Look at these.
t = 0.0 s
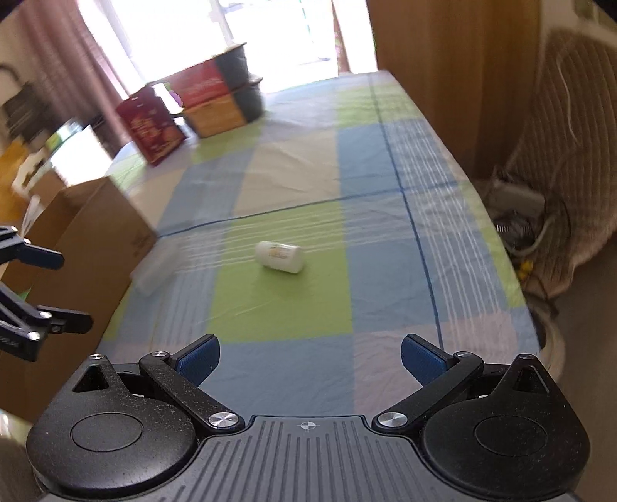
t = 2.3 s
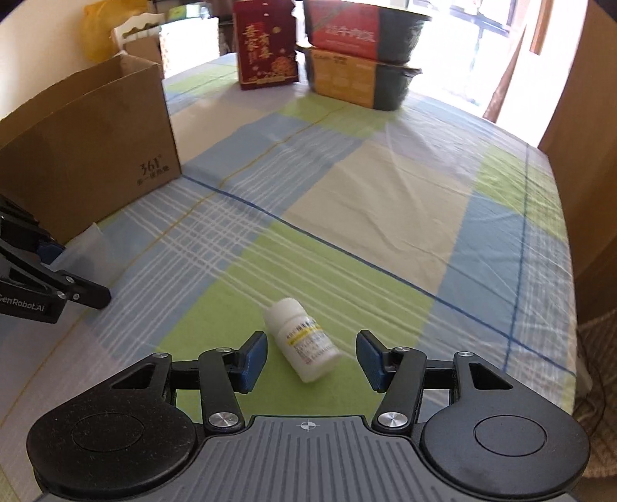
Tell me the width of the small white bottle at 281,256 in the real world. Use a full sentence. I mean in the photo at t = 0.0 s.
The physical width of the small white bottle at 281,256 comes out to 2.7 centimeters.
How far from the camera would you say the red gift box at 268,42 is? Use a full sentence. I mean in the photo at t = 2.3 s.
Relative to the camera, the red gift box at 268,42 sits at a depth of 36.8 centimeters.
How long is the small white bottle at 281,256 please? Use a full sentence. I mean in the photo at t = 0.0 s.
The actual length of the small white bottle at 281,256 is close to 5.4 centimeters.
